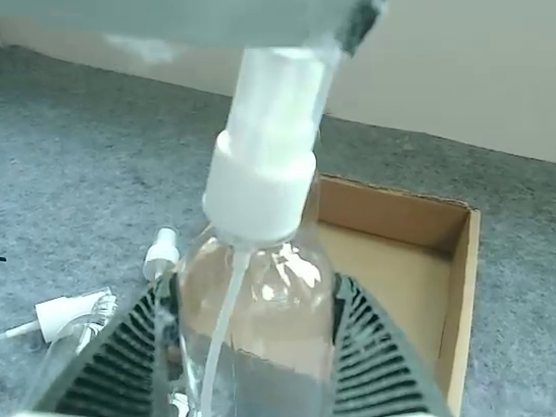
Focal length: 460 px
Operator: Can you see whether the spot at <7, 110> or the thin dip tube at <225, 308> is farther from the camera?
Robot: the spot at <7, 110>
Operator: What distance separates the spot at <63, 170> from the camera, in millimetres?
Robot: 408 millimetres
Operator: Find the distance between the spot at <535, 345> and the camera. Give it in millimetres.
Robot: 264 millimetres
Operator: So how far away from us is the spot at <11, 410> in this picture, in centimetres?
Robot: 23.1 centimetres
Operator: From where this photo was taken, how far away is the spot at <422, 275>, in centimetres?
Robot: 30.5 centimetres
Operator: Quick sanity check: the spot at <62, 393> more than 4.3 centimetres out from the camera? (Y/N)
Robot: Y
